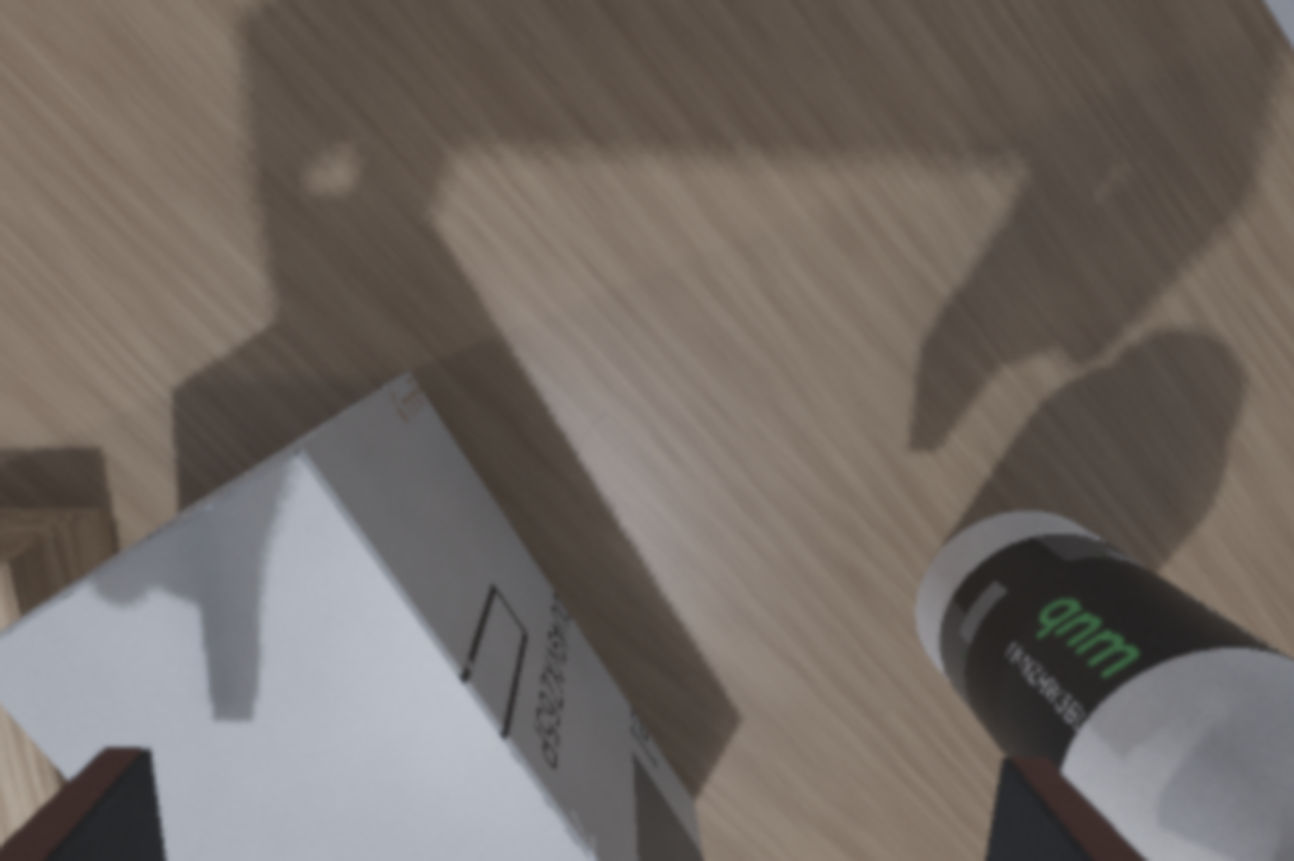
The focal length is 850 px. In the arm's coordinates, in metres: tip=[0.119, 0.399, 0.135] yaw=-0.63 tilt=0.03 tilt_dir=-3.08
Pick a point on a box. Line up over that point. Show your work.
Box: at (393, 785)
Spot straight below the gripper: (591, 560)
Offset right in the picture ~ -0.030 m
Offset up in the picture ~ -0.011 m
Picture right, in the arm's axes = (cos(yaw), sin(yaw)) = (cos(-0.63), sin(-0.63)) = (0.808, -0.589)
Picture up, in the arm's axes = (-sin(yaw), cos(yaw)) = (0.589, 0.808)
Move = offset right * picture right + offset up * picture up = -0.030 * (0.808, -0.589) + (-0.011) * (0.589, 0.808) = (-0.031, 0.009) m
New position = tip + move = (0.119, 0.399) + (-0.031, 0.009) = (0.088, 0.408) m
Length of the move = sqrt((-0.031)**2 + 0.009**2) = 0.032 m
Lined up already (within 0.02 m)? 0.032 >= 0.02, so no
